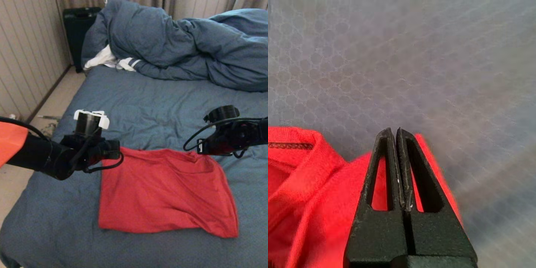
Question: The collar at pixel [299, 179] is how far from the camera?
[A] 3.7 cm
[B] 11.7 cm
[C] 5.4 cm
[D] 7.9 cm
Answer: [B]

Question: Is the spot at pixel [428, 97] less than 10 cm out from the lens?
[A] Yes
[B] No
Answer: [B]

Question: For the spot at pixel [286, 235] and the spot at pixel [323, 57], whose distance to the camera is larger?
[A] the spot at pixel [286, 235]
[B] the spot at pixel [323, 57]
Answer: [B]

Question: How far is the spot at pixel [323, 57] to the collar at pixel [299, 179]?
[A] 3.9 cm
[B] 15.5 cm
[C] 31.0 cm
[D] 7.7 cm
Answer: [D]

